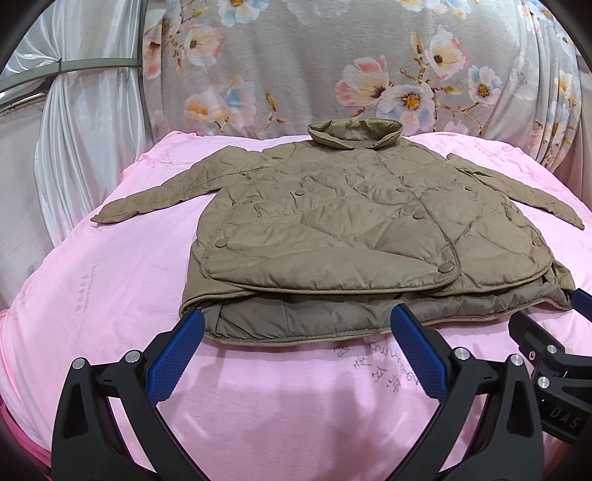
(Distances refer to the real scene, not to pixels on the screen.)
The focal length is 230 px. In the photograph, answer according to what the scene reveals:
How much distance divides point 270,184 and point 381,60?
56.2 cm

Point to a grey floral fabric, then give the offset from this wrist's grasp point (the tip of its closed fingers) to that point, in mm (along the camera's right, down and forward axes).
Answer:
(333,66), offset (112, -551, 396)

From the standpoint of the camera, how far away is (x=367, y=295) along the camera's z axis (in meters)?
0.144

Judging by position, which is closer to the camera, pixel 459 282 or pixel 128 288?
pixel 459 282

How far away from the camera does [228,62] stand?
0.531 metres

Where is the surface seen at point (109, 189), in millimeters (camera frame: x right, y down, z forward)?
(-531, -145, 475)

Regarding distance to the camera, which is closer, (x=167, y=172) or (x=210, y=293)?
(x=210, y=293)

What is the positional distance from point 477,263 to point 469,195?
160 millimetres

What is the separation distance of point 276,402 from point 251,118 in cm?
77.0

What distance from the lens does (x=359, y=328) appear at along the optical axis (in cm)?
13.2

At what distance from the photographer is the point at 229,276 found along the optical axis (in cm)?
16.9

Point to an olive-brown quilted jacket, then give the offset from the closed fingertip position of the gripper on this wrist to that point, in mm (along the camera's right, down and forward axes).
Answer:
[333,229], offset (39, -46, 103)

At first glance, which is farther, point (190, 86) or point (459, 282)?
point (190, 86)

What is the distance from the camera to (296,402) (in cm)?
11.5

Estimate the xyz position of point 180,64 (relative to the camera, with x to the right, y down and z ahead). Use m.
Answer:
(-0.395, -0.600, 0.524)

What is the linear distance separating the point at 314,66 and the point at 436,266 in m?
0.661

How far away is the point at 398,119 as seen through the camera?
0.627 m

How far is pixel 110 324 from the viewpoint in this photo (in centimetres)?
16.3

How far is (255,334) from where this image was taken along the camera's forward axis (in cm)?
14.1

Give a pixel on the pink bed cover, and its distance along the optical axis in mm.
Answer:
[110, 281], 218 mm
